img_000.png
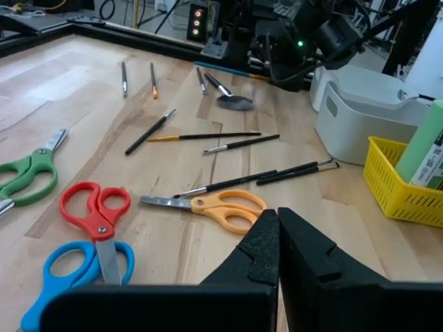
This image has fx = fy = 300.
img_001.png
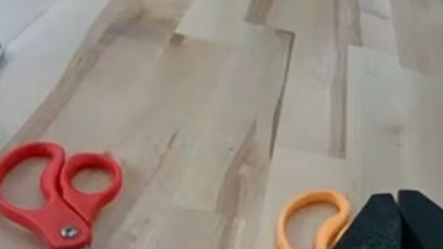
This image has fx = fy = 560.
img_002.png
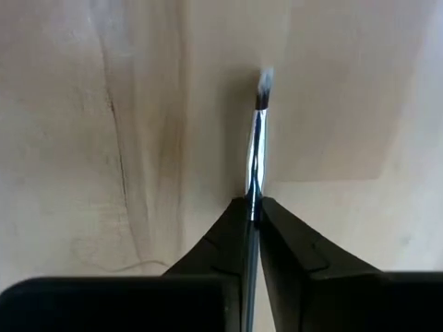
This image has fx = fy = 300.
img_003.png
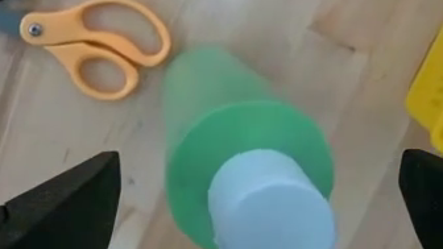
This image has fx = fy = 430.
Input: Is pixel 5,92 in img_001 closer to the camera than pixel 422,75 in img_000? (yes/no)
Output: Yes
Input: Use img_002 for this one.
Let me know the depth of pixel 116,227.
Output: 11.0 centimeters
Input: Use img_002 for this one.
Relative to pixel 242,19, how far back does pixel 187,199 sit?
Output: 2.5 centimeters
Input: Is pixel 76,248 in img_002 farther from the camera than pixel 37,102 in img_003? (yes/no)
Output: No
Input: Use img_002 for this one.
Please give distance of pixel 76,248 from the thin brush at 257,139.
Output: 7.8 centimeters
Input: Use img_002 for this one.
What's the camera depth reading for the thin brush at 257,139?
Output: 10.1 centimeters
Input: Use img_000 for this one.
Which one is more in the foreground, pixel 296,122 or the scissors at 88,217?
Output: The scissors at 88,217
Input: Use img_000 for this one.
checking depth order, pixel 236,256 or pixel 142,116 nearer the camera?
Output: Pixel 236,256
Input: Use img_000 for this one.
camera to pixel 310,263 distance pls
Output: 6.4 centimeters
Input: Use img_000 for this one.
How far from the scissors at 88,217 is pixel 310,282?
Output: 22.8 centimeters
